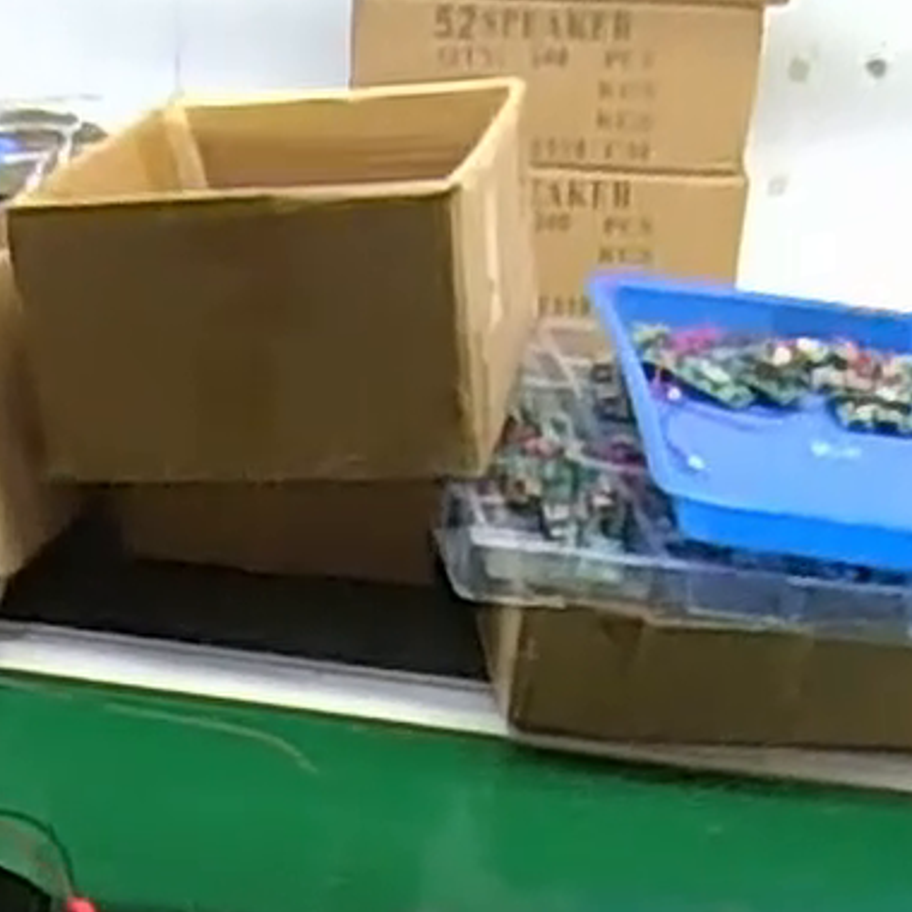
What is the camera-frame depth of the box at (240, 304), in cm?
93.7
